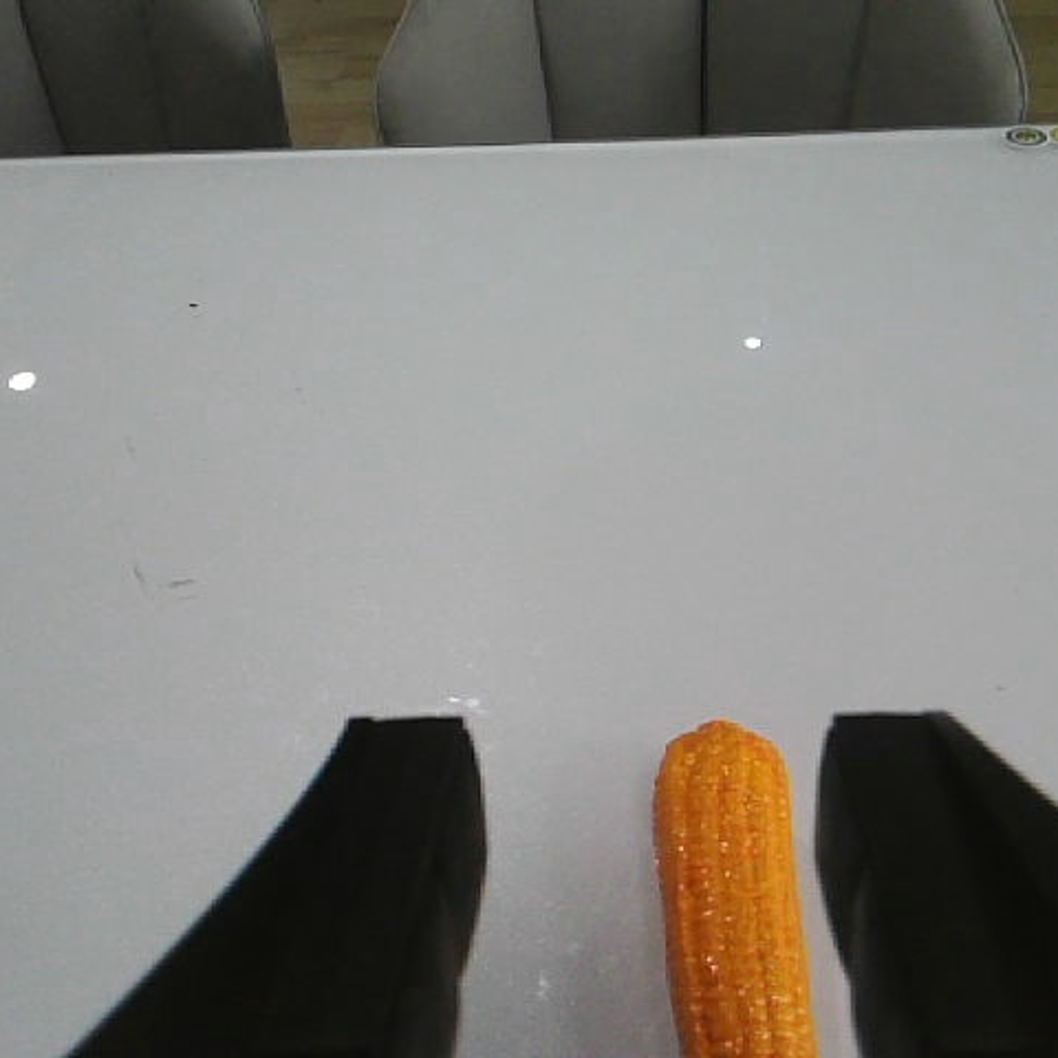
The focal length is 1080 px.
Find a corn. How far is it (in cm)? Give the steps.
Position in the image: (735, 946)
Opposite edges: (663, 899), (797, 885)
Span in pixels = sqrt((797 - 663)^2 + (899 - 885)^2) = 135 px
Actual span ≈ 4.1 cm
Depth = focal length * actual span / span in pixels = 1080 * 4.1 / 135 = 32.8 cm
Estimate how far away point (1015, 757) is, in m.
0.402
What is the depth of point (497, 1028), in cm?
34.5
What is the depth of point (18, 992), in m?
0.360
